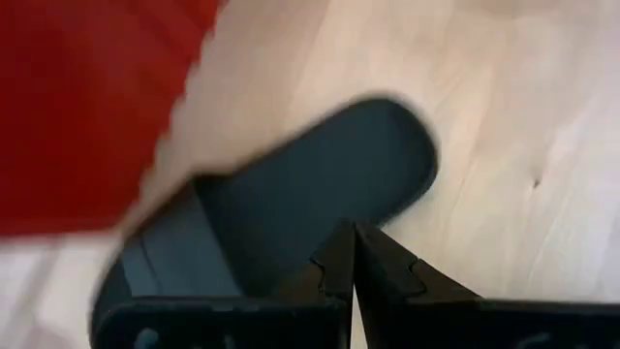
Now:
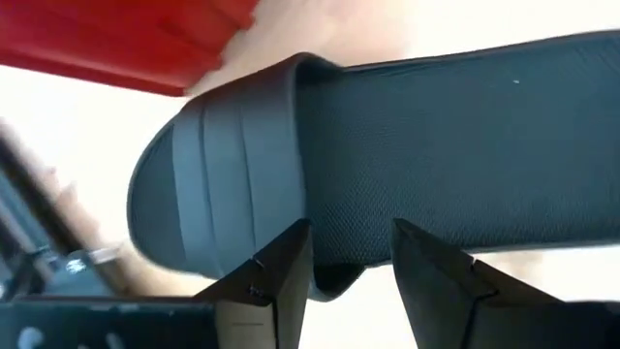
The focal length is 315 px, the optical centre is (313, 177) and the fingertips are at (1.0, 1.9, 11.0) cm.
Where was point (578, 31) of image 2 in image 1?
[346, 106]
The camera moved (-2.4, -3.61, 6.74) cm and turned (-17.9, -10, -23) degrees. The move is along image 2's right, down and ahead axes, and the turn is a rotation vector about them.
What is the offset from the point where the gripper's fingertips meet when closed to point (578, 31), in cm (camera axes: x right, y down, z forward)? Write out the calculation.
Same point in image 1: (346, 106)
Lens distortion: small
With the camera's turn undone = (346, 106) rotated by (17.9, 10, 23) degrees = (462, 23)
Disparity in x = 462 - 578 = -116 px
Pixels from centre = 462 - 313 = 149 px
Depth = (focal length * move right - pixels from centre * move ahead) / disparity = (315 * (-2.4) - 149 * 6.74) / (-116) = (-756 - 1004.26) / (-116) = -1760.26 / (-116) = 15.2 cm
Right of the camera ~ 13.0 cm
Down from the camera ~ -7.2 cm
Offset = (right, down, depth) - fingertips = (13.0, -7.2, 15.2) - (1.0, 1.9, 11.0) = (12.0, -9.1, 4.2) cm
Is that point where the fingertips would close? no
